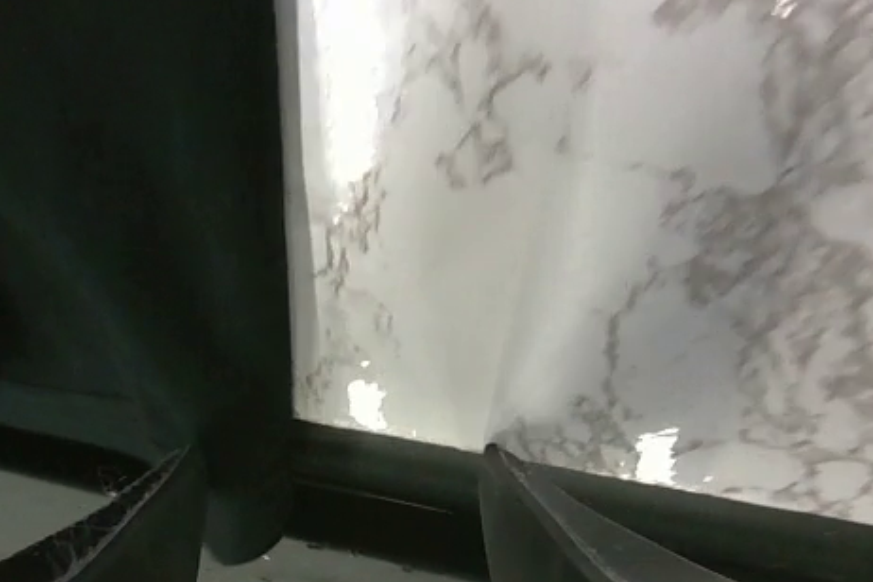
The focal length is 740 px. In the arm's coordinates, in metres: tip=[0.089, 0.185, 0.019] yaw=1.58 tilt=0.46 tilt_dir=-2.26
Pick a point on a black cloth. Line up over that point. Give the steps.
Black cloth: pixel (17, 195)
Spot straight below the gripper: (360, 433)
Gap right in the image ≈ -0.065 m
Gap up in the image ≈ 0.050 m
Image right, in the arm's axes = (cos(yaw), sin(yaw)) = (cos(1.58), sin(1.58)) = (-0.009, 1.000)
Image up, in the arm's axes = (-sin(yaw), cos(yaw)) = (-1.000, -0.009)
Move = gap right × image right + gap up × image up = -0.065 × (-0.009, 1.000) + 0.050 × (-1.000, -0.009) = (-0.049, -0.065) m
Goal = tip + move = (0.089, 0.185) + (-0.049, -0.065) = (0.040, 0.120) m
Length of the move = √((-0.049)² + (-0.065)²) = 0.081 m
Already lined up (within 0.02 m)? 0.081 ≥ 0.02, so no
